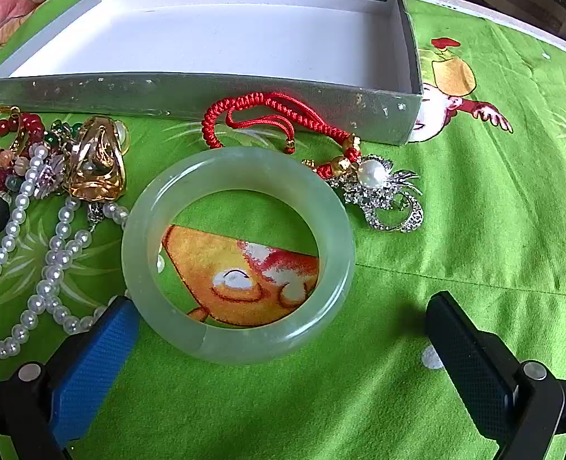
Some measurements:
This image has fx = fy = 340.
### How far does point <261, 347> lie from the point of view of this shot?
9.5 cm

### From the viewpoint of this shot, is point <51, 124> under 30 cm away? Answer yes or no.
yes

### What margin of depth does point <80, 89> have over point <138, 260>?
5.7 cm

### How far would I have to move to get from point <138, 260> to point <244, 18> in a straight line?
21.9 cm

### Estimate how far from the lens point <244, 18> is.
23.3 cm

